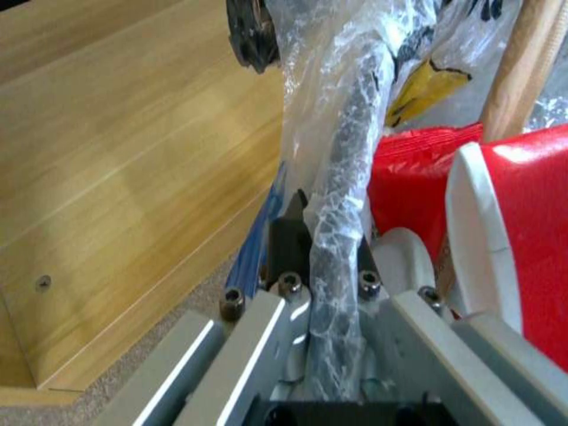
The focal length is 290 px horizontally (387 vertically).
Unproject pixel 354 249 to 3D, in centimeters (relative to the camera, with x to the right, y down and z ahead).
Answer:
(2.6, 0.9, 10.4)

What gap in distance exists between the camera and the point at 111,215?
325 mm

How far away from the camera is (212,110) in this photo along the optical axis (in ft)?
1.286

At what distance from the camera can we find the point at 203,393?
0.208 feet

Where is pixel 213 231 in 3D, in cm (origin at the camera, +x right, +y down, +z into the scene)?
(-8.0, 1.5, 33.6)

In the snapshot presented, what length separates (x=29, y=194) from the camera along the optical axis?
31.9 centimetres

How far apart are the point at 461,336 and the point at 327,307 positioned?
0.128 feet

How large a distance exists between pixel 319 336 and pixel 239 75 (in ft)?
1.247

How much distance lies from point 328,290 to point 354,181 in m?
0.033

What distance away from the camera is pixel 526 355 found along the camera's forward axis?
0.070 meters

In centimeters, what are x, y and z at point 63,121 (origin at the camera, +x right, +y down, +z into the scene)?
(-27.1, -8.6, 35.4)

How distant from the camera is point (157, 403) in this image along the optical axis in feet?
0.208

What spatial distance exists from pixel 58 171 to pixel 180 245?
15.8 cm

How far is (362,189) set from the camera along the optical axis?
4.30 inches

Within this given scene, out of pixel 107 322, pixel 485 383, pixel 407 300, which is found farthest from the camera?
pixel 107 322

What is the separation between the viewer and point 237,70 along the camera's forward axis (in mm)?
422

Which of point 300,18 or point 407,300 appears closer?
point 407,300

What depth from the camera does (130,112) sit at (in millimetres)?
372

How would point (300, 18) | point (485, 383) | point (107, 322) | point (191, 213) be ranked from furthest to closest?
point (191, 213) > point (107, 322) > point (300, 18) > point (485, 383)

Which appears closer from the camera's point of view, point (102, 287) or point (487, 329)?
point (487, 329)

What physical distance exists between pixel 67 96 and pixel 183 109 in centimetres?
14.4

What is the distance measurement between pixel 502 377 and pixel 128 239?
13.19 inches

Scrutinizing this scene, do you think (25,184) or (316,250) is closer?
(316,250)
